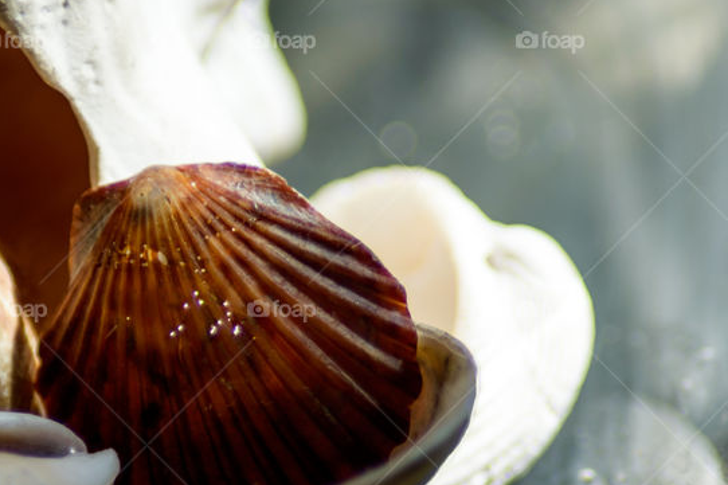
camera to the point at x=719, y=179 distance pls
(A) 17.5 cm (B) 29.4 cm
(A) 17.5 cm

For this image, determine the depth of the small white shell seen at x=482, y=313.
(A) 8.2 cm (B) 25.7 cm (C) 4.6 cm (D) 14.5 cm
(D) 14.5 cm

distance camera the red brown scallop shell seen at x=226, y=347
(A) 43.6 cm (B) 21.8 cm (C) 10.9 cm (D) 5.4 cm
(C) 10.9 cm

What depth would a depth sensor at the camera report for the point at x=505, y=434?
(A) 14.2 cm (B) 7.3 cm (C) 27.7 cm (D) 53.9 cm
(A) 14.2 cm

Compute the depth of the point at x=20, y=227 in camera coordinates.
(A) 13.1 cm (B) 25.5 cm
(A) 13.1 cm

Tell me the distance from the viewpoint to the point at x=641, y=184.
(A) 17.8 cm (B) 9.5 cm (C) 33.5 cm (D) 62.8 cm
(A) 17.8 cm

